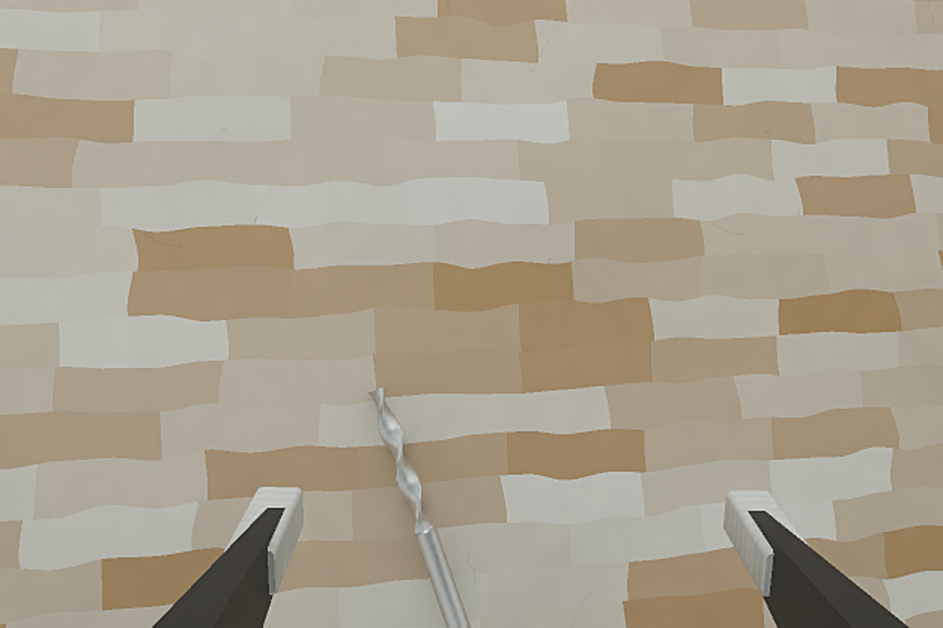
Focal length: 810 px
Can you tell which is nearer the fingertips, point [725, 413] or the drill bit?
the drill bit
